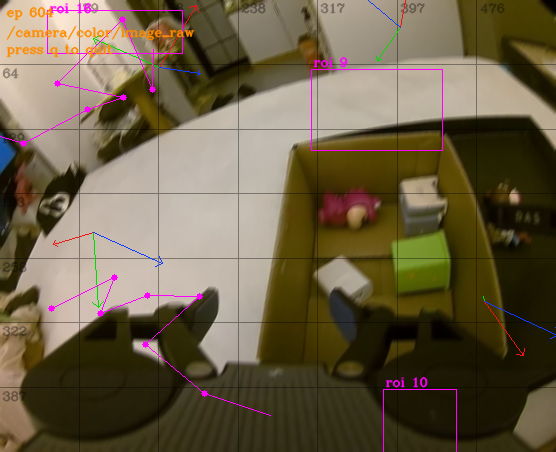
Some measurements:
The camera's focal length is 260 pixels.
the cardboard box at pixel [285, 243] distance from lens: 19.0cm
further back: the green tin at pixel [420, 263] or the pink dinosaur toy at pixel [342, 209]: the pink dinosaur toy
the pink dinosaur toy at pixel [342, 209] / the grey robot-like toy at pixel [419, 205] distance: 7.7cm
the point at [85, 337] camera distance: 6.4cm
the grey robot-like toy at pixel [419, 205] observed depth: 20.6cm
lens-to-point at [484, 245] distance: 12.7cm
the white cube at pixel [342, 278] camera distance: 21.7cm
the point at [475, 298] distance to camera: 13.7cm
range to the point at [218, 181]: 44.3cm
